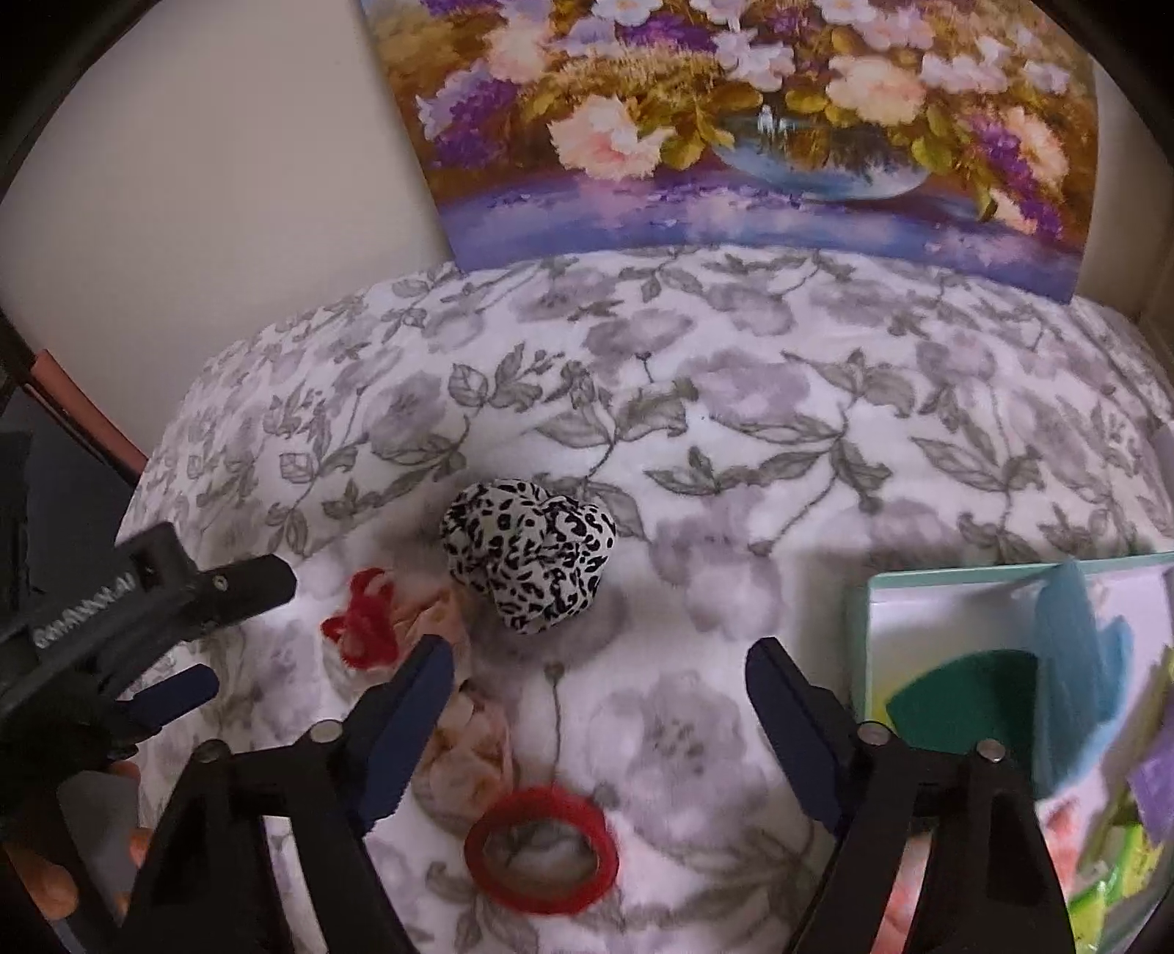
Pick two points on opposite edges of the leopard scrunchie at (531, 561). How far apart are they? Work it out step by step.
Actual size ≈ 6.8 cm
Edge pixels: (440, 530), (599, 584)
Size in the image = √((599 − 440)² + (584 − 530)²) = 168 px
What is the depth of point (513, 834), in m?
0.15
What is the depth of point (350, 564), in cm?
21.3
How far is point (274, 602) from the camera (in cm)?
11.9
